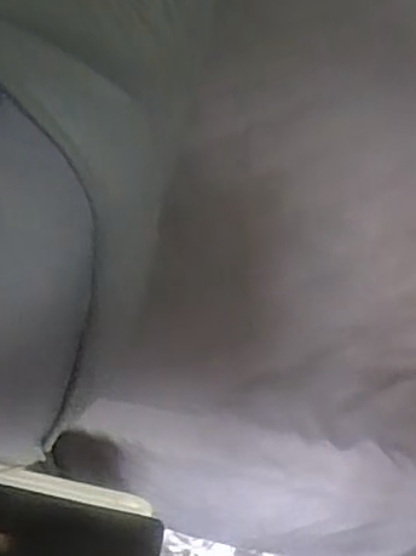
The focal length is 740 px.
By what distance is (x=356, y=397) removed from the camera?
3.409 ft

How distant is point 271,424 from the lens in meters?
0.974

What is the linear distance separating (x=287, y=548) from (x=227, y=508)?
0.127 metres

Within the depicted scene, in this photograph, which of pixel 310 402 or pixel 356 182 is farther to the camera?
pixel 356 182

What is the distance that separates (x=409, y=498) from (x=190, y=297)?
0.408m

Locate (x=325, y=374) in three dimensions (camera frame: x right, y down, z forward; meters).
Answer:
(0.161, 0.135, 1.052)

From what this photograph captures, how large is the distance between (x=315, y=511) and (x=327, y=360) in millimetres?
207

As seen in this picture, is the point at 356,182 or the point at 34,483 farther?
the point at 356,182

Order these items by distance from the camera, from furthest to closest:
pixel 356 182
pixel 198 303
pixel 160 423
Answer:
pixel 356 182, pixel 198 303, pixel 160 423

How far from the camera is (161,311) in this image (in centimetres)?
109.9

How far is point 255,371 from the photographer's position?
40.50 inches

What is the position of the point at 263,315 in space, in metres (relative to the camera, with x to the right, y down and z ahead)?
(0.085, 0.061, 1.198)

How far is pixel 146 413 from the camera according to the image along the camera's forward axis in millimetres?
933

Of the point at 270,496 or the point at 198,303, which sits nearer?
the point at 270,496

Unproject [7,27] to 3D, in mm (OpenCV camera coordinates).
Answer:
(-120, -150, 437)

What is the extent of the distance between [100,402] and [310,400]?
0.948 feet

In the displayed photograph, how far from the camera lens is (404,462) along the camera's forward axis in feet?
3.238

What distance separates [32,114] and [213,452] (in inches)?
24.36

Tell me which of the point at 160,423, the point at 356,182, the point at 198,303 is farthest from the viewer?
the point at 356,182

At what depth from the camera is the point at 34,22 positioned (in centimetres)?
45.0

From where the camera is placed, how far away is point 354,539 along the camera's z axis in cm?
103.6

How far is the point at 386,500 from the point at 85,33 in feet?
2.415

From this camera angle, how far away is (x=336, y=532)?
40.40 inches
